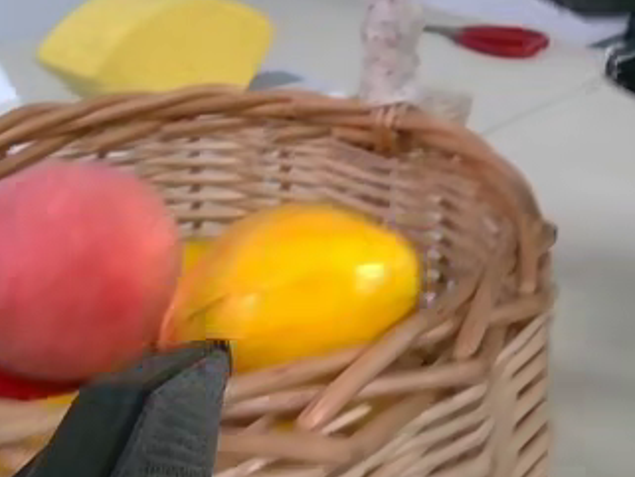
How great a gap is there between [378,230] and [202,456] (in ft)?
0.34

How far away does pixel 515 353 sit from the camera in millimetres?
161

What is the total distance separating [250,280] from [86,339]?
5.9 cm

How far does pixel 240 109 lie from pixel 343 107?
4.0 cm

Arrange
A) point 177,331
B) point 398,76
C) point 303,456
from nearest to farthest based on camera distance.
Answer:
1. point 303,456
2. point 177,331
3. point 398,76

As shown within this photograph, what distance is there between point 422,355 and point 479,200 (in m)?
0.10

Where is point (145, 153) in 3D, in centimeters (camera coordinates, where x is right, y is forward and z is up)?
(-6.2, 29.6, 3.0)

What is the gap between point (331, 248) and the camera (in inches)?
7.04

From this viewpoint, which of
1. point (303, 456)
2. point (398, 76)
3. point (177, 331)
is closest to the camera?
point (303, 456)

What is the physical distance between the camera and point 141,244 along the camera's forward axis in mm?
213

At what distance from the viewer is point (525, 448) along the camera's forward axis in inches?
7.02

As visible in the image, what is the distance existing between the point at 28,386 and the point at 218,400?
0.13 meters

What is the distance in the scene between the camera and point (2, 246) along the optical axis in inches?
8.10

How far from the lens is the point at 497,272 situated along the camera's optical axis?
163 mm

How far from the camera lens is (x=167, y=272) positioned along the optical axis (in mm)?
218

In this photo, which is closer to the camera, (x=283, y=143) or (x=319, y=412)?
(x=319, y=412)

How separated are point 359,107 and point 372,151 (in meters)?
0.02

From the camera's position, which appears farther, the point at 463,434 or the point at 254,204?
the point at 254,204

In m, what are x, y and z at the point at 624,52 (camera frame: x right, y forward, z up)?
(0.055, 0.138, 0.033)

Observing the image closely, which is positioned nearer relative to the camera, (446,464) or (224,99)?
(446,464)

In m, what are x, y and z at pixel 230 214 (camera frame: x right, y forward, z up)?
(-0.033, 0.308, 0.009)

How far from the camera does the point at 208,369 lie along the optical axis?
0.10m

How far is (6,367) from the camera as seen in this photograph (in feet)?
0.70
